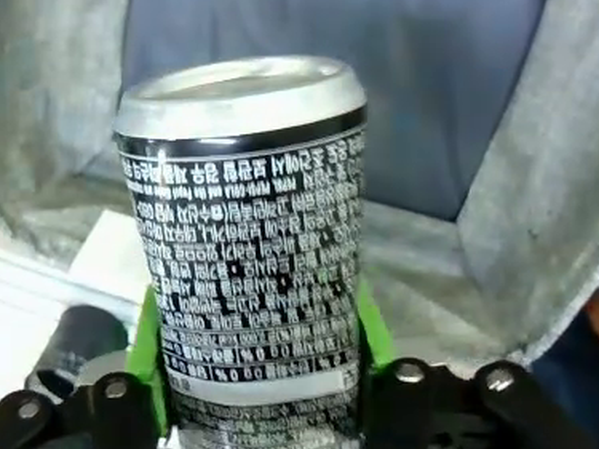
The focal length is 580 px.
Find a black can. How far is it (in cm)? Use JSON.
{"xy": [243, 248], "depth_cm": 10.0}
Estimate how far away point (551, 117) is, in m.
0.262
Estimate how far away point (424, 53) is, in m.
0.280
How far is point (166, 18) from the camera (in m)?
0.288
